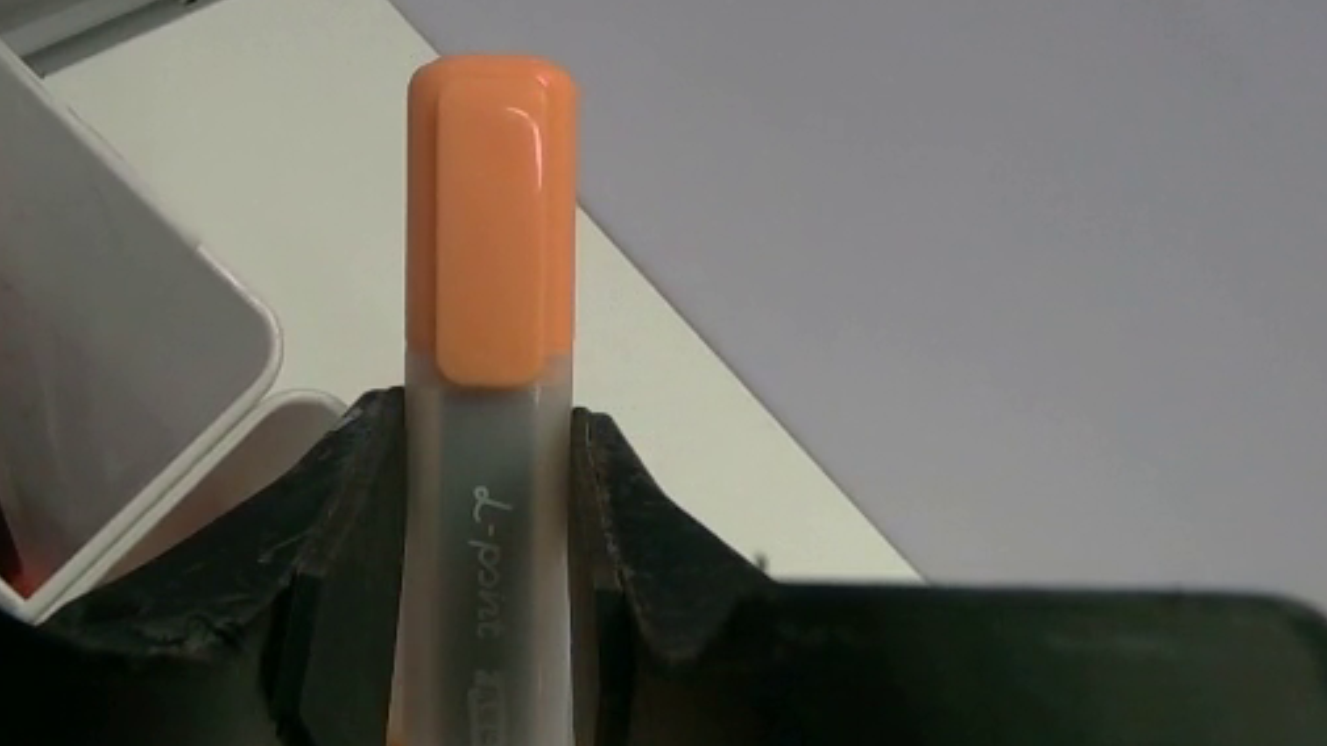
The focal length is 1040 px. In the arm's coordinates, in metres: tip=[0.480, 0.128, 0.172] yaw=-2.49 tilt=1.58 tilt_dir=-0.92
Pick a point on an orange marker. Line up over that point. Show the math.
Orange marker: at (490, 208)
Going straight down, the gripper lands at: (486, 431)
Gap right in the image ≈ -0.021 m
Gap up in the image ≈ 0.011 m
Image right, in the arm's axes = (cos(yaw), sin(yaw)) = (cos(-2.49), sin(-2.49)) = (-0.795, -0.606)
Image up, in the arm's axes = (-sin(yaw), cos(yaw)) = (0.606, -0.795)
Move = gap right × image right + gap up × image up = -0.021 × (-0.795, -0.606) + 0.011 × (0.606, -0.795) = (0.023, 0.004) m
New position = tip + move = (0.480, 0.128) + (0.023, 0.004) = (0.503, 0.132) m
Length of the move = √(0.023² + 0.004²) = 0.023 m
Lined up before the move (within 0.02 m)? 0.023 ≥ 0.02, so no
